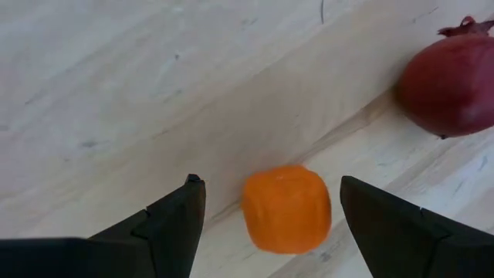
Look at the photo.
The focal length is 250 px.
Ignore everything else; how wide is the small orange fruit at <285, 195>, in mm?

38 mm

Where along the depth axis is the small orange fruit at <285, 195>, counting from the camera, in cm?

10.5 cm

